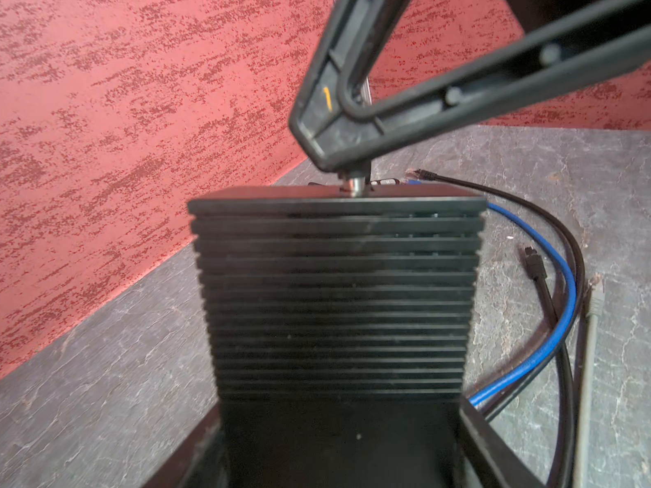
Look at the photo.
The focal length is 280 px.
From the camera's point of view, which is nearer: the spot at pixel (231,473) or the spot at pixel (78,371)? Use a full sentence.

Of the spot at pixel (231,473) and the spot at pixel (78,371), the one in front from the camera's view is the spot at pixel (231,473).

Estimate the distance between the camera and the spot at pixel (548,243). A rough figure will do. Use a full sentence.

The estimated depth of the spot at pixel (548,243) from the camera is 272 millimetres.

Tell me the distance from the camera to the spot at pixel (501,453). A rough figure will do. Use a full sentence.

The spot at pixel (501,453) appears at a camera distance of 63 millimetres.

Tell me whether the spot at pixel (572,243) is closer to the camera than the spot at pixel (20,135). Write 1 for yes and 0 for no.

1

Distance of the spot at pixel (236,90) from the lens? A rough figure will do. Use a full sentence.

Measured from the camera, the spot at pixel (236,90) is 506 millimetres away.

